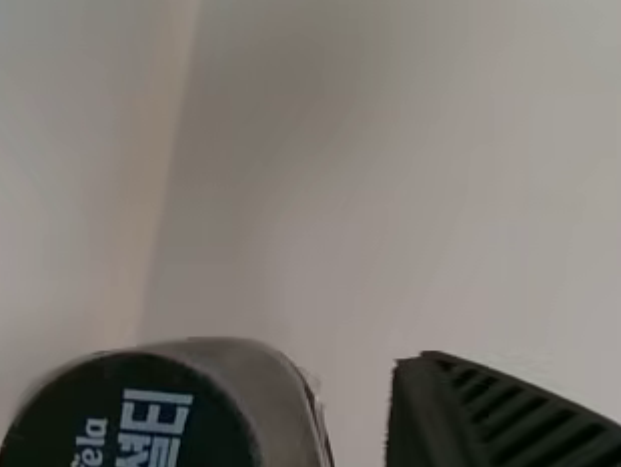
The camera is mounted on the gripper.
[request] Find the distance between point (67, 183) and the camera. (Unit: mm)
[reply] About 296 mm.
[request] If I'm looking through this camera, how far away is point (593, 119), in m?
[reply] About 0.317 m.
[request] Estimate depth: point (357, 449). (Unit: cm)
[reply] About 26.7 cm.
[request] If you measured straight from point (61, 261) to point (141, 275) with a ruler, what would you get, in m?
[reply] About 0.031 m.
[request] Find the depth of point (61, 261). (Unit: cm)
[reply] About 28.5 cm.
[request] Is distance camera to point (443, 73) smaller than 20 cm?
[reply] Nope.
